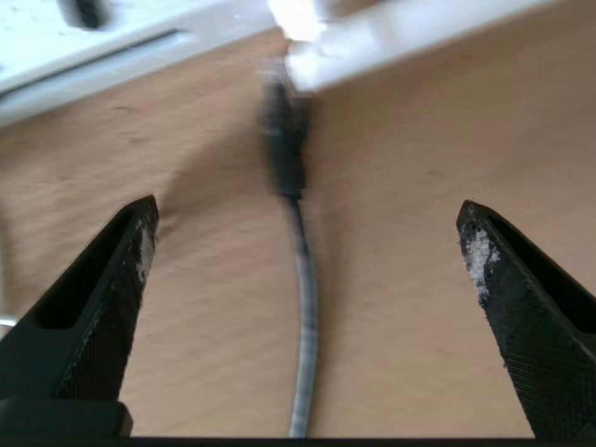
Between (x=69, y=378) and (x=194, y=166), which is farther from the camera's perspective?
(x=194, y=166)

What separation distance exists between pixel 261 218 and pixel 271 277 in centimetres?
1.9

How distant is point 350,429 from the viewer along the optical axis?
0.138m

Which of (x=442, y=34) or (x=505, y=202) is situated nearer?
(x=442, y=34)

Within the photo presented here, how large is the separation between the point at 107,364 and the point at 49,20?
7.2 centimetres

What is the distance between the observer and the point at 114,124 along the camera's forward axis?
11.8cm

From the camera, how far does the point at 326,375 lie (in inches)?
5.36

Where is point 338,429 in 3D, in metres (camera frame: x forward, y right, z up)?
(0.138, 0.014, -0.072)

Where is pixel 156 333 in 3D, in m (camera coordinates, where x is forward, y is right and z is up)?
(0.127, -0.046, -0.036)

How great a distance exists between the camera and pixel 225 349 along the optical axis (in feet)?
0.427

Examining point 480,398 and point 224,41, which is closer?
point 224,41

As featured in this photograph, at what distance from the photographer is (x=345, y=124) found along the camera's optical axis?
13.0 centimetres

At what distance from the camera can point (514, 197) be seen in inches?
5.58

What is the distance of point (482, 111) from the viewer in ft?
0.448

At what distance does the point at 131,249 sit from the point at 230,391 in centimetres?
6.8

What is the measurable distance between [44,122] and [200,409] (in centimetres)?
10.4

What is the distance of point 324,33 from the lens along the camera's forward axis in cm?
10.0

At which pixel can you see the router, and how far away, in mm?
(38, 55), 82 mm
